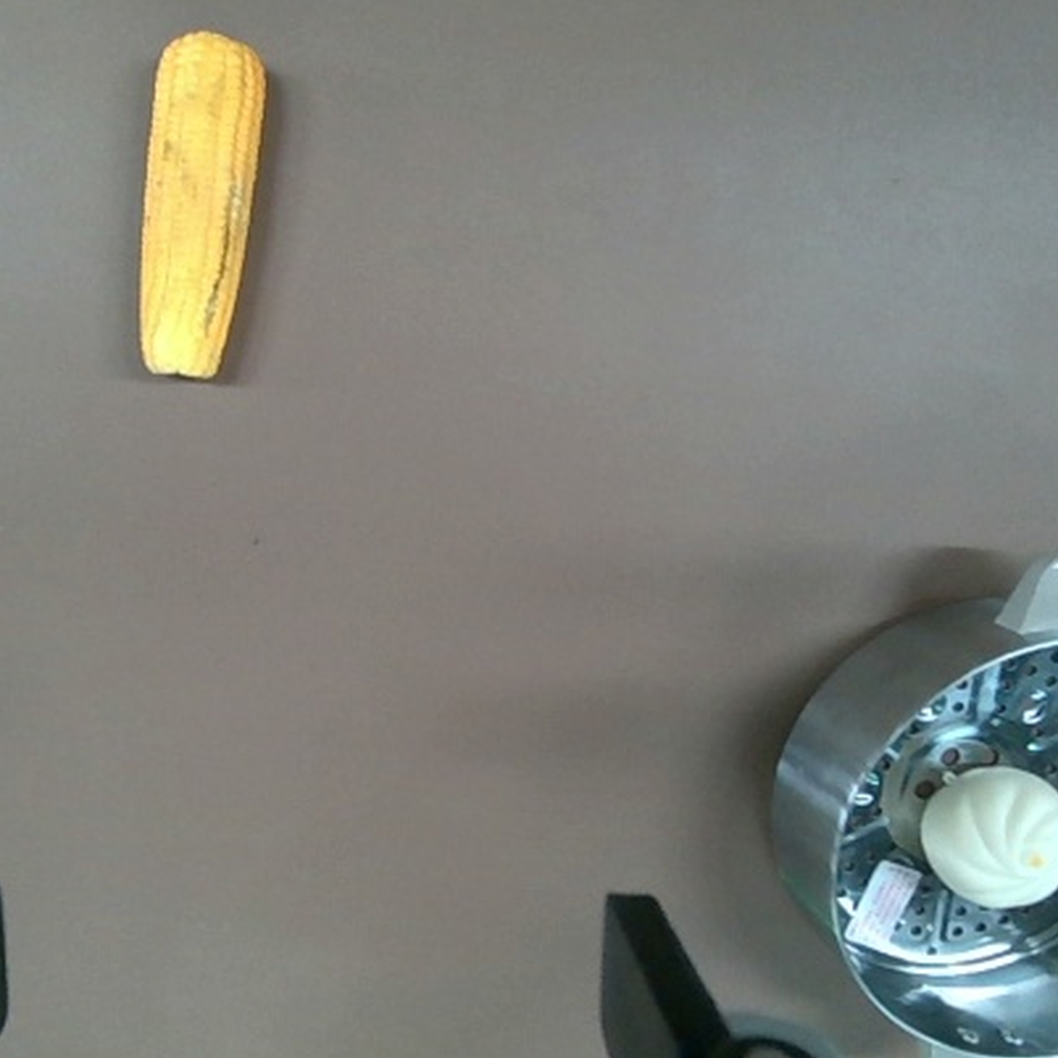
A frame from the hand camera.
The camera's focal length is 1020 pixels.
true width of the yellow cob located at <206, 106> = 47 mm.
